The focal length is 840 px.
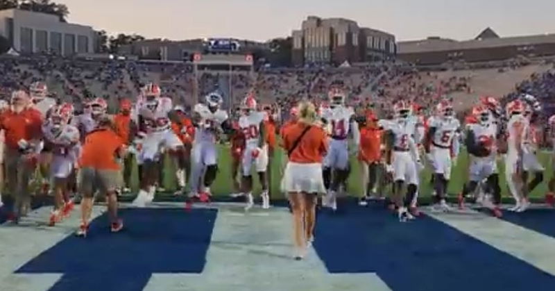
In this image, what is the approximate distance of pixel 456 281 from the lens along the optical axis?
8297mm

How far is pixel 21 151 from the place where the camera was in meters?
12.4

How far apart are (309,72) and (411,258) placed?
219 feet

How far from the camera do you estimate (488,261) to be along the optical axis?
372 inches

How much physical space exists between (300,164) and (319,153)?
279 mm

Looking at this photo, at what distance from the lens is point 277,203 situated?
615 inches

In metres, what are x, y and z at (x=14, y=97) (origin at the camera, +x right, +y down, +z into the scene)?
(-3.94, -0.72, 12.52)

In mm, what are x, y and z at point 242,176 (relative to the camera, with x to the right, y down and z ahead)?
(-643, 560, 15344)

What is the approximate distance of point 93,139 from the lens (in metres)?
11.1

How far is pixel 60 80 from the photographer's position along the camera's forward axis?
6488 cm

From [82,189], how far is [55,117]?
2221mm

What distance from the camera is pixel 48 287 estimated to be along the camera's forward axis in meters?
7.98

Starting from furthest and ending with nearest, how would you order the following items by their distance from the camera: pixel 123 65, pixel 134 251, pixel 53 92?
pixel 123 65 → pixel 53 92 → pixel 134 251

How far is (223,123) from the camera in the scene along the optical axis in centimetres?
1483

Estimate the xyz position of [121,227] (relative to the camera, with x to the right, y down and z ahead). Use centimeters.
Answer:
(-223, 117, 1196)

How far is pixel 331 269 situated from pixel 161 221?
4627mm

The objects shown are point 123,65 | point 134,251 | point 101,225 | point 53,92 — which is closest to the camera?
point 134,251

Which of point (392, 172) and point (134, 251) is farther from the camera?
point (392, 172)

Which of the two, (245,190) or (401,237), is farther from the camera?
(245,190)

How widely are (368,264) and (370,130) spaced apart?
721cm

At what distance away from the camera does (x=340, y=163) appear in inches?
573

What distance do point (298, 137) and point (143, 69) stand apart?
206ft

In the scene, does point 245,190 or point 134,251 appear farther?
point 245,190
